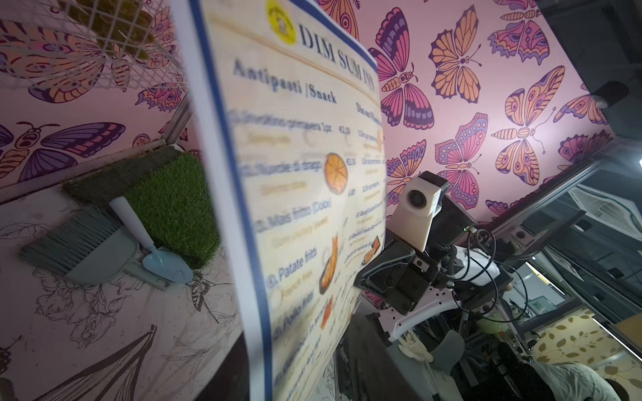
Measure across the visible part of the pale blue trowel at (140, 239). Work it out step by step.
Real size ≈ 18.5 cm
Opposite edges: (111, 208), (182, 283)
Size in pixels = √((182 − 111)² + (283 − 208)²) = 103 px
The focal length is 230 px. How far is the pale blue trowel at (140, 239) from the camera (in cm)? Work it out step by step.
Depth = focal length × real size / size in pixels = 230 × 18.5 / 103 = 41.3 cm
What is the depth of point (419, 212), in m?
0.25
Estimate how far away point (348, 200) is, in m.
0.12
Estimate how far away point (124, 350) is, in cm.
32.6
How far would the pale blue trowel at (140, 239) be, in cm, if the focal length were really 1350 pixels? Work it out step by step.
Depth = focal length × real size / size in pixels = 1350 × 18.5 / 103 = 242.5 cm
